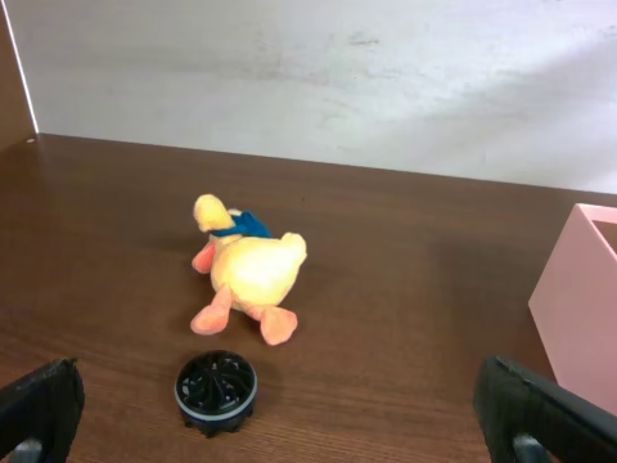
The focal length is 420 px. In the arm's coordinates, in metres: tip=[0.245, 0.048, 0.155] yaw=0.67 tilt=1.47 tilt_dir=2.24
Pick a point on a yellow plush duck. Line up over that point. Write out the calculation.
Yellow plush duck: pixel (250, 261)
Spot straight below the gripper: below the picture
Error right in the picture ≈ -0.021 m
Error up in the picture ≈ 0.199 m
Picture right, in the arm's axes = (cos(yaw), sin(yaw)) = (cos(0.67), sin(0.67)) = (0.784, 0.621)
Picture up, in the arm's axes = (-sin(yaw), cos(yaw)) = (-0.621, 0.784)
Move = error right × picture right + error up × picture up = -0.021 × (0.784, 0.621) + 0.199 × (-0.621, 0.784) = (-0.140, 0.143) m
Target = tip + move = (0.245, 0.048) + (-0.140, 0.143) = (0.105, 0.191) m
Distance to move = √((-0.140)² + 0.143²) = 0.200 m
Lined up already (within 0.02 m)? 0.200 ≥ 0.02, so no
